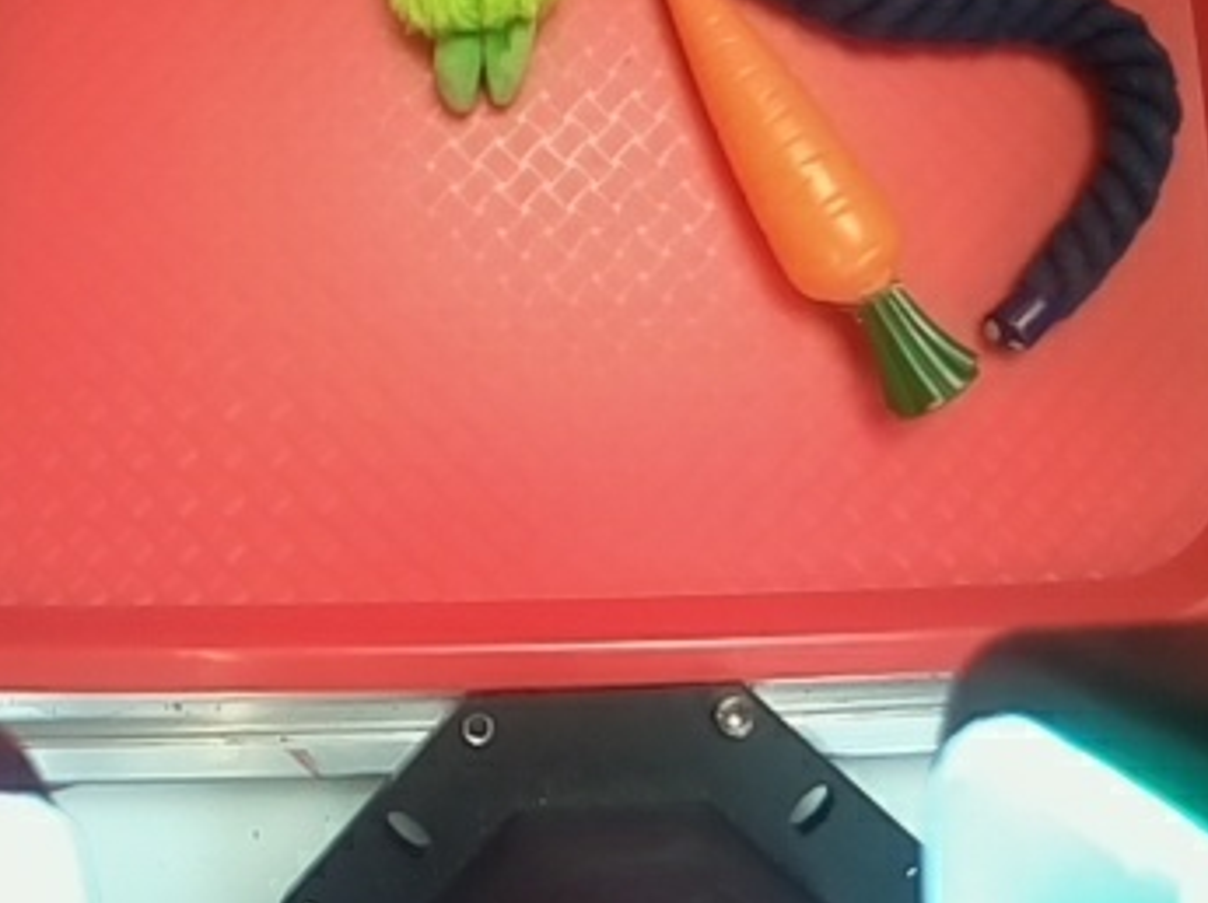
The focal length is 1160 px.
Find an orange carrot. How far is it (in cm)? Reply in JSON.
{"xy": [775, 138], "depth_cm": 27.8}
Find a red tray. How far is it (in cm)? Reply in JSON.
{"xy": [474, 530], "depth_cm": 29.3}
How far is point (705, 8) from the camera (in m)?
0.288
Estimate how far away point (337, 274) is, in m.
0.299
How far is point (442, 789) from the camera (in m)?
0.268
